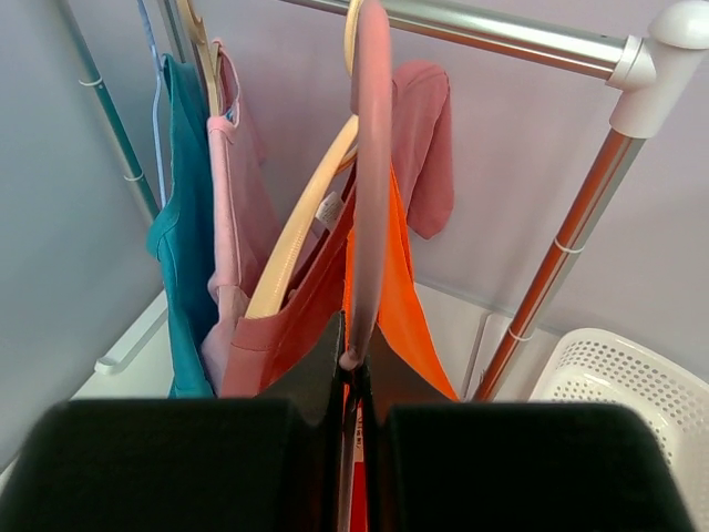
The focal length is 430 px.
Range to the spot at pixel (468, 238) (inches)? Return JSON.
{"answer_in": 26.2}

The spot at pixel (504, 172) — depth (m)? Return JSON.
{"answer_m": 0.558}

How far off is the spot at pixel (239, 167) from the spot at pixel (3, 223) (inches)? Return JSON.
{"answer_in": 12.0}

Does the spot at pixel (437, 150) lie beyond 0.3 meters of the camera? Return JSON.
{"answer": true}

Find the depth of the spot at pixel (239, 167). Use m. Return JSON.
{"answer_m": 0.365}

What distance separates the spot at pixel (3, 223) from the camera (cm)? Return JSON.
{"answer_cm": 46.6}

